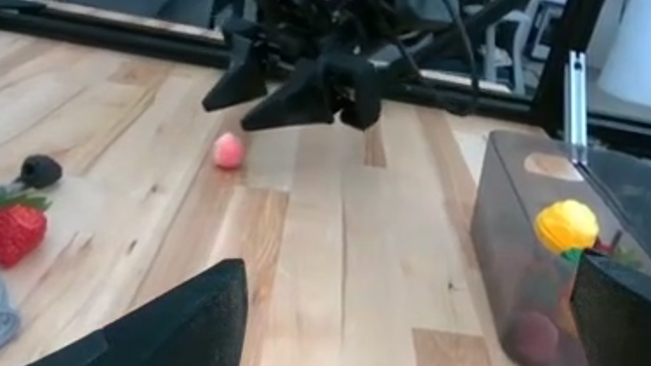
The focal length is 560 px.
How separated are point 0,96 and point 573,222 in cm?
53.0

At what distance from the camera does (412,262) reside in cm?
42.2

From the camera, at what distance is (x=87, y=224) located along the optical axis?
1.288ft

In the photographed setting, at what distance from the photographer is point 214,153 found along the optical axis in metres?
0.526

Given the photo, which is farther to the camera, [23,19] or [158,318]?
[23,19]

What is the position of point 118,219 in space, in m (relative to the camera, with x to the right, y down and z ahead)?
(-0.146, 0.026, 0.405)

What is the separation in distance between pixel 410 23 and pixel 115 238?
30.0 centimetres

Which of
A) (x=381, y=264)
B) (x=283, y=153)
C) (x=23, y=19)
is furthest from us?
(x=23, y=19)

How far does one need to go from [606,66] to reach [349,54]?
4.845 meters

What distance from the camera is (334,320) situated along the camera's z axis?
349 mm

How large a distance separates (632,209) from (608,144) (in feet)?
1.183

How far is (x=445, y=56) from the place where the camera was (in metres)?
0.731

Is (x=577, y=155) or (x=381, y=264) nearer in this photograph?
(x=381, y=264)

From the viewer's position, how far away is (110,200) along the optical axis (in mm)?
426

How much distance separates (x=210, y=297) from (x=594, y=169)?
17.88 inches

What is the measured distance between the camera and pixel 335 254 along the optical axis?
414 mm

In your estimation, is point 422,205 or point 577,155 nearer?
point 577,155

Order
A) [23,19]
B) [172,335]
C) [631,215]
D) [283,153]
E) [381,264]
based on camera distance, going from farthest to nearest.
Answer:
[23,19]
[283,153]
[631,215]
[381,264]
[172,335]

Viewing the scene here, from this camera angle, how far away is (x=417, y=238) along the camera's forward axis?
455 mm

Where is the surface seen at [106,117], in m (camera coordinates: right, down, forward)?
(-0.211, -0.064, 0.553)

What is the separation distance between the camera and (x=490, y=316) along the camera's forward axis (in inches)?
14.95

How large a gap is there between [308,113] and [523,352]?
0.259 metres

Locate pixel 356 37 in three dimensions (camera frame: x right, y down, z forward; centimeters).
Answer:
(2.9, -13.5, 51.9)
